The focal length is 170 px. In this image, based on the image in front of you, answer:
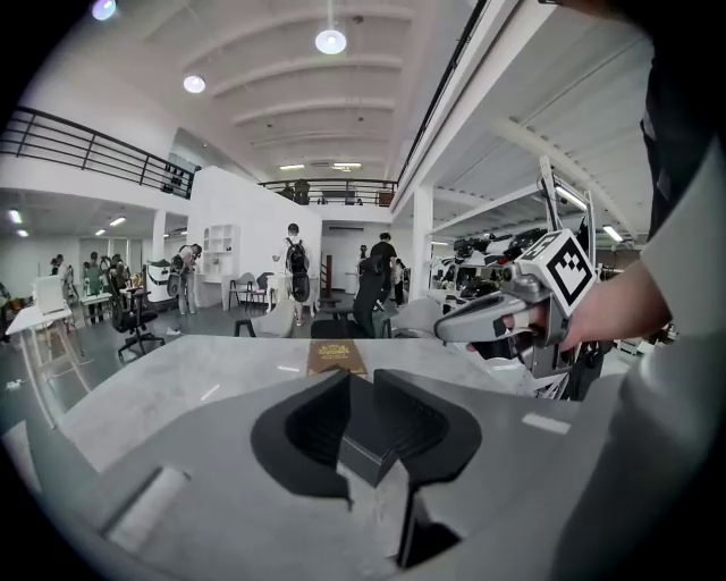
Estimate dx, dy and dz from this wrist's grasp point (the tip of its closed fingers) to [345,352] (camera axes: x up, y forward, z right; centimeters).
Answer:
(-16.0, 42.1, -5.8)

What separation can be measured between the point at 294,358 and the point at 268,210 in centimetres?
400.9

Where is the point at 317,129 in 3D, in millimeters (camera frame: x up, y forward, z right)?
(5868, 4976, -1640)

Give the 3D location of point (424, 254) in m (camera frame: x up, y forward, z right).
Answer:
(0.506, 2.609, 1.016)

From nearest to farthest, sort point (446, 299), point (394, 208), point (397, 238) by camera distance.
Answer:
point (446, 299) < point (394, 208) < point (397, 238)

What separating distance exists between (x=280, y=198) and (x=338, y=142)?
463.9 centimetres

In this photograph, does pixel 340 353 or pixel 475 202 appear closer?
pixel 340 353

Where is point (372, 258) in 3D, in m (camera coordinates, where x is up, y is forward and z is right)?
(0.274, 1.636, 0.113)

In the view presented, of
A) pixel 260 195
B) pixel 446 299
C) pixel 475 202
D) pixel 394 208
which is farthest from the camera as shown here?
pixel 394 208

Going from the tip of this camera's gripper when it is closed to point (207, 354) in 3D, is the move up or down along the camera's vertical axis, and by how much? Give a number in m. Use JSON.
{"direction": "down", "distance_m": 0.193}

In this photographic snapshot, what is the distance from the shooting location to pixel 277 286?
325.5 cm

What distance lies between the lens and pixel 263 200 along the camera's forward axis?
11.224ft

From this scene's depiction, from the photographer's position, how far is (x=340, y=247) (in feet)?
18.21

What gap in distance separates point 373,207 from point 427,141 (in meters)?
3.15

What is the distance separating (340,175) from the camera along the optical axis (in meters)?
7.48

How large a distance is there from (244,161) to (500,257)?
8664mm

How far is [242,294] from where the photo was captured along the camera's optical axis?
3649 millimetres

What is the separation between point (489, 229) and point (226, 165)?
877.8cm

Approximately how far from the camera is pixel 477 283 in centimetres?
151.2

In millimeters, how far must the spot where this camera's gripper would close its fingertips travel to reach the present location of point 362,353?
561

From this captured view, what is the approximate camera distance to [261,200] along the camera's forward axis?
3414 mm

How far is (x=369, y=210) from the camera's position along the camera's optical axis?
478.3 cm

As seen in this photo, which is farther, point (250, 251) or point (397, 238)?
point (397, 238)

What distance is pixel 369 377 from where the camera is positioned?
0.48 metres

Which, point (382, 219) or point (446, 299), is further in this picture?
point (382, 219)

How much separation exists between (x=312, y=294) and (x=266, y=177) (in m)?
7.28

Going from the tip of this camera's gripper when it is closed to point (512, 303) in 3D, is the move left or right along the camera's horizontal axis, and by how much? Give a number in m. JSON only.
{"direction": "right", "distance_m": 0.148}
